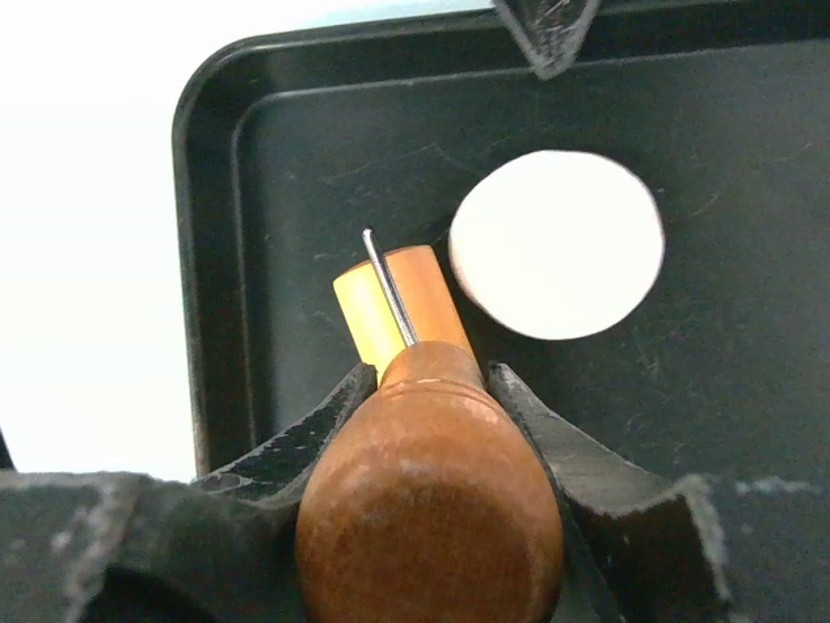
the white dough real width - 8.1 cm
3D distance between the white dough at (556,228) and the black tray at (788,108) - 9.9 cm
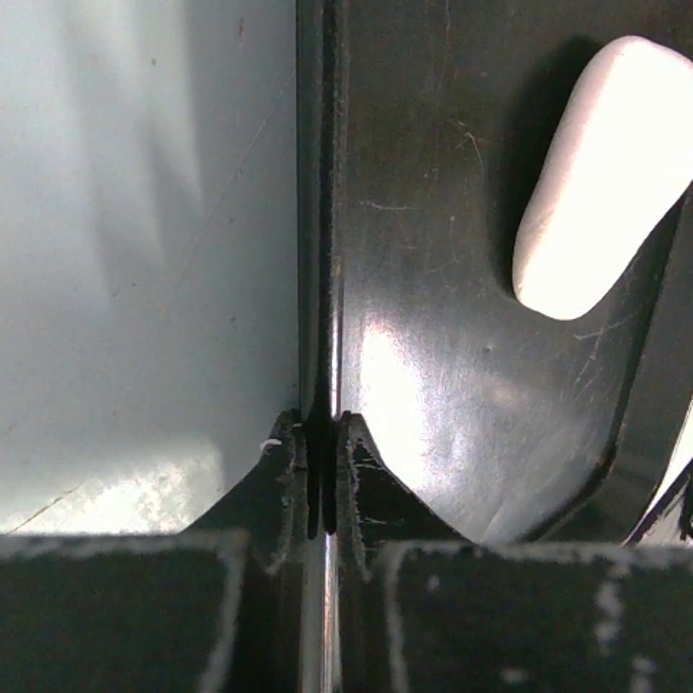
3D distance between the black tray at (521,407) and the white dough at (633,136) - 10.3 cm
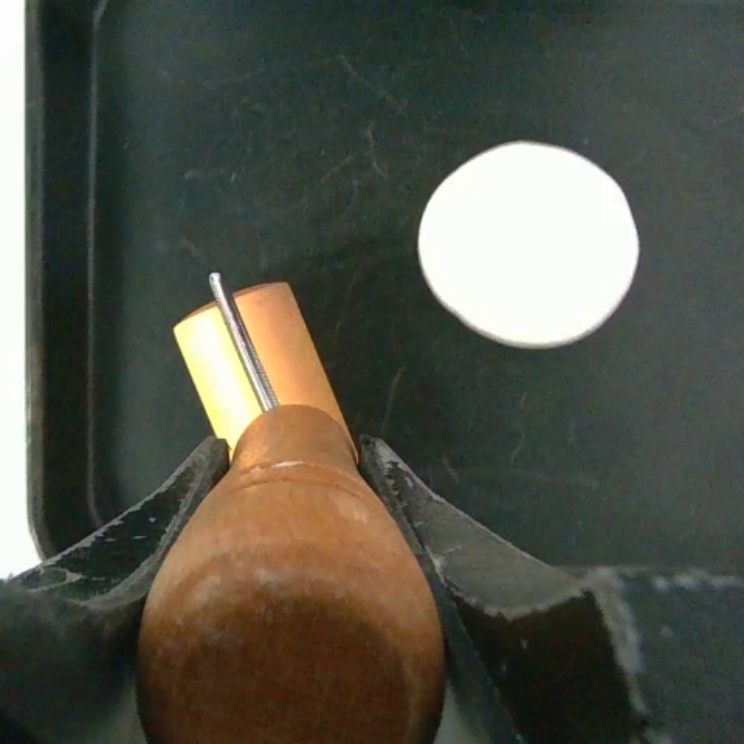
3D distance between the white dough at (527,241) and the black tray at (715,437) - 10.4 cm
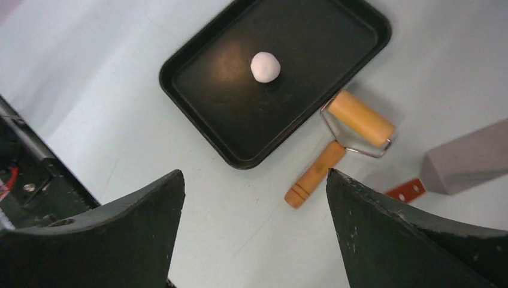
3D distance between the dough at (265,66) and the tray at (323,36) - 12.3 cm
